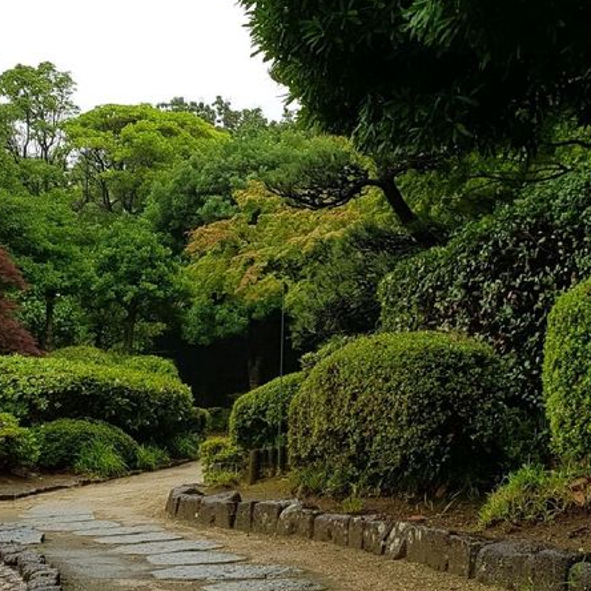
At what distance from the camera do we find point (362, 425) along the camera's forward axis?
19.1 feet

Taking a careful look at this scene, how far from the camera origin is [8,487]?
1031 cm

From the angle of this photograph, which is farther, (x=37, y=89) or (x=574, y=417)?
(x=37, y=89)

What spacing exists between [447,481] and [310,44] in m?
3.14

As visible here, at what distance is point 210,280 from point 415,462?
1171 cm

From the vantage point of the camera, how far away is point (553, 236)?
5.89 m

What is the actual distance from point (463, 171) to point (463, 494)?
4170mm

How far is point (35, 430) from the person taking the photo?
12.0 m

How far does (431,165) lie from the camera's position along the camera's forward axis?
28.3 ft

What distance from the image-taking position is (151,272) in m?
19.3

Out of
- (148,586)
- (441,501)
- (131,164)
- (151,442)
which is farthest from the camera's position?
(131,164)

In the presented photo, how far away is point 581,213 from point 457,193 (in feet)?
11.6

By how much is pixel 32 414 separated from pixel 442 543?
921 cm

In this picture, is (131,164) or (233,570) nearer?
(233,570)

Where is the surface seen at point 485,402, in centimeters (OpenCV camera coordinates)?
(120, 68, 542)

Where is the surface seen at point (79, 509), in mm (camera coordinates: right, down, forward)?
(-2094, 2066, 8253)

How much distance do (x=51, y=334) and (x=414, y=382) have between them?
49.7 feet

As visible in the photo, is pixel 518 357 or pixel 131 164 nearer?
pixel 518 357

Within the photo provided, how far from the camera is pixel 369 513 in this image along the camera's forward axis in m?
5.47

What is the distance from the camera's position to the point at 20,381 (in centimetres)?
1221

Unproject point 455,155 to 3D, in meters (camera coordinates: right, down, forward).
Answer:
(1.45, -1.27, 7.65)

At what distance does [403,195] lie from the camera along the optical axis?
10.0m

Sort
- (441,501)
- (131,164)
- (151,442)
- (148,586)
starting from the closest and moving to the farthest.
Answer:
(148,586) → (441,501) → (151,442) → (131,164)
